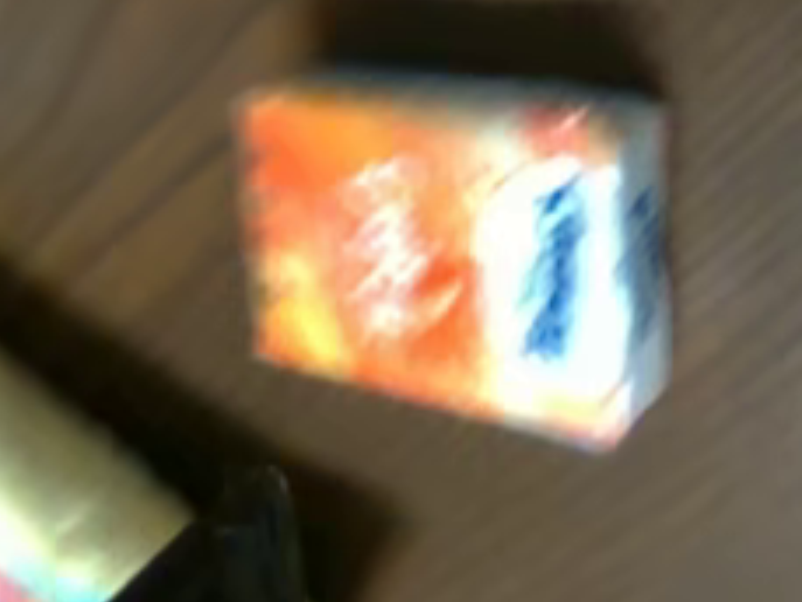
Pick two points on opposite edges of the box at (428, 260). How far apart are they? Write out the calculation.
True size ≈ 7.0 cm
Opposite edges: (253, 260), (660, 260)
Apparent size = 660 − 253 = 407 px
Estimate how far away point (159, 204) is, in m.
0.246
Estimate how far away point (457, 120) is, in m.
0.170
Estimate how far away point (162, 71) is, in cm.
23.5
